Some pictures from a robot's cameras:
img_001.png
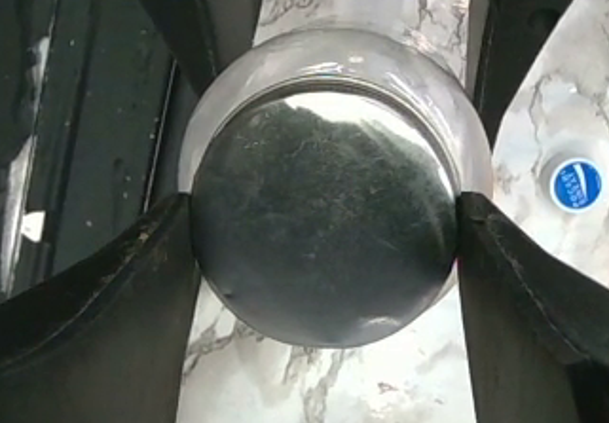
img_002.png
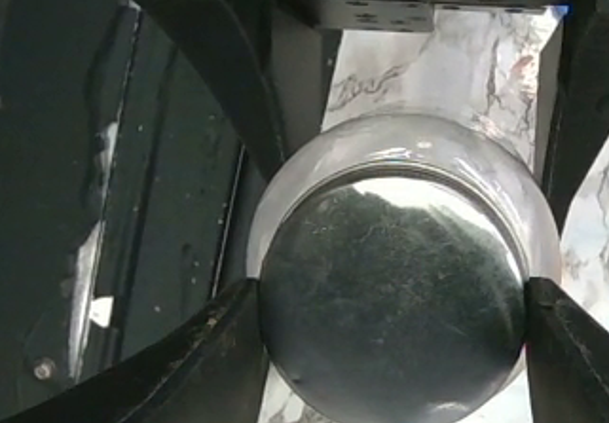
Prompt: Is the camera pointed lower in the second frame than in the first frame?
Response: No.

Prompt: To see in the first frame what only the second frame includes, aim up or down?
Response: Up.

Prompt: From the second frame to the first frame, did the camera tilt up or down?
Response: Down.

